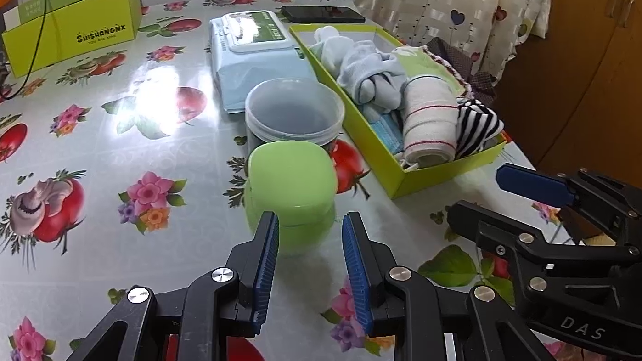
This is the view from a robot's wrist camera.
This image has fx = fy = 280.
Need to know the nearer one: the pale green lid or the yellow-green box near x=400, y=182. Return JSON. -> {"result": "pale green lid"}
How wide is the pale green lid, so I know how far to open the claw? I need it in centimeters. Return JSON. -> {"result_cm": 4.6}
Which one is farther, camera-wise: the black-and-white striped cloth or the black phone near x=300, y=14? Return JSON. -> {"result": "black phone"}
